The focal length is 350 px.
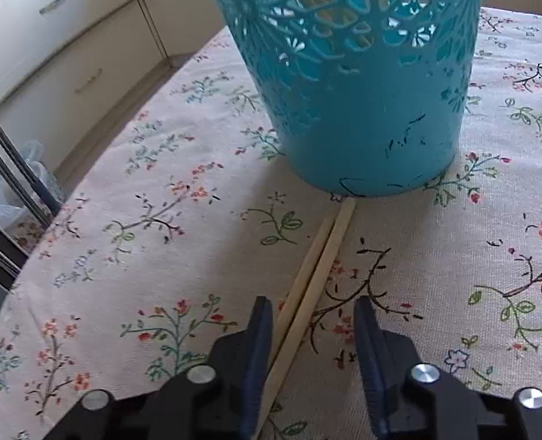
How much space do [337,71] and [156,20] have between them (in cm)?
147.9

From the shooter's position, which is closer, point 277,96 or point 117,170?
point 277,96

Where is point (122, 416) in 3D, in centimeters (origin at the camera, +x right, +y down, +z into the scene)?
(-3.7, 4.6, 7.0)

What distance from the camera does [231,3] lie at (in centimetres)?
11.2

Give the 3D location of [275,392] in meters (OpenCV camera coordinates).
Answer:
(0.000, 0.062, 0.117)

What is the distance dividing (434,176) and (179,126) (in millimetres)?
185

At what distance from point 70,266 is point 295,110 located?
161 millimetres

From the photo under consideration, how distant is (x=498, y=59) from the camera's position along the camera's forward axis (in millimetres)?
216

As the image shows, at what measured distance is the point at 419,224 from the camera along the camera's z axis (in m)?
0.15

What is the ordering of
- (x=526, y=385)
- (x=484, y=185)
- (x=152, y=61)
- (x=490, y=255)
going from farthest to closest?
(x=152, y=61)
(x=484, y=185)
(x=490, y=255)
(x=526, y=385)

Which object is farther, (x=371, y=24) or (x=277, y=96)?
(x=277, y=96)

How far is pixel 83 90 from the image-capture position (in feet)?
3.58

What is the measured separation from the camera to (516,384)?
3.60 inches

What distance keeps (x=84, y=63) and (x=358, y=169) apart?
1.28 metres

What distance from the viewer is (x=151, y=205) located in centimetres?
20.7

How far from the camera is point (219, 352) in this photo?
0.09 m

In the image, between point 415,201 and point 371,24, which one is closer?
point 371,24

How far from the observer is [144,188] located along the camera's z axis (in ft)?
0.72

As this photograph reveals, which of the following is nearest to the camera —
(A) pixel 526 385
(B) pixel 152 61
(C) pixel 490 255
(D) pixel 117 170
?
(A) pixel 526 385

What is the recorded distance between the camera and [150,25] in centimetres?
127.6

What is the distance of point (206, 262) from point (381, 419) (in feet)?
0.39

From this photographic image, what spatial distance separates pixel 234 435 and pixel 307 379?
0.06 meters

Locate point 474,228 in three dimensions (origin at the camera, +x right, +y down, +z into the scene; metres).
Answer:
(0.089, 0.004, 0.138)
